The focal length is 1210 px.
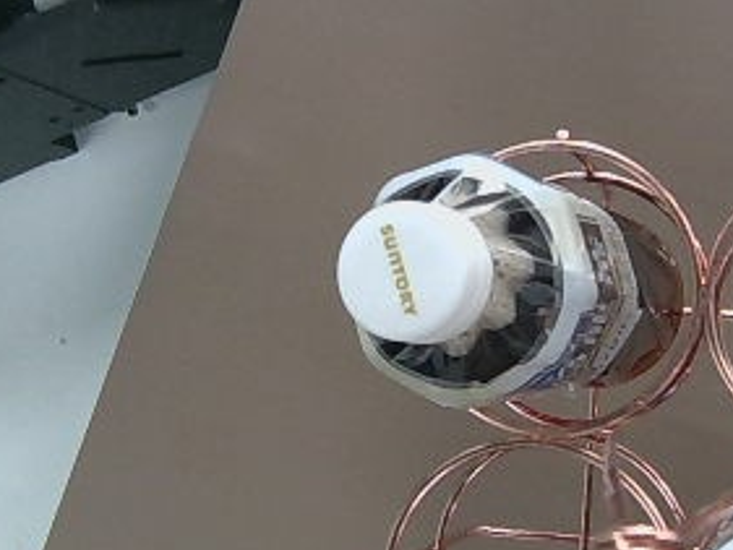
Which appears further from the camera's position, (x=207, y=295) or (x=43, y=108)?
(x=43, y=108)

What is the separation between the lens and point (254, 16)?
59.9 centimetres

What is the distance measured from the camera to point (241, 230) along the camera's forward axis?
1.947 ft

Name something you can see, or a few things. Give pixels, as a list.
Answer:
- tea [413,272]

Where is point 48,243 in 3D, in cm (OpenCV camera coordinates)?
(-18.5, -1.9, 73.8)

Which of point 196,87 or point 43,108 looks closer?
point 43,108

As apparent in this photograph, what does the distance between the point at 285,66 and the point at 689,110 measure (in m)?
0.195

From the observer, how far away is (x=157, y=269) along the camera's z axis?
0.605 meters

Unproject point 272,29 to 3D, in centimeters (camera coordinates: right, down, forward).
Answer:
(-4.5, -11.9, 59.6)

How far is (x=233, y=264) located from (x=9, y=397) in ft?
0.717

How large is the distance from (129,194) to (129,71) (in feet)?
0.313

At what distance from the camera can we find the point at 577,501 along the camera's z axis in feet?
1.754

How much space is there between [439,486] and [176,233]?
0.178m

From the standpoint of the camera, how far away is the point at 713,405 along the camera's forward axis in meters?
0.519

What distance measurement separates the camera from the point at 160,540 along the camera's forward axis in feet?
1.950

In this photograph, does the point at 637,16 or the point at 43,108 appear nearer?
the point at 637,16

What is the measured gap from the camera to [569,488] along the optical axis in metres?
0.536

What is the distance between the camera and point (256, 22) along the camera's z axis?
0.599m
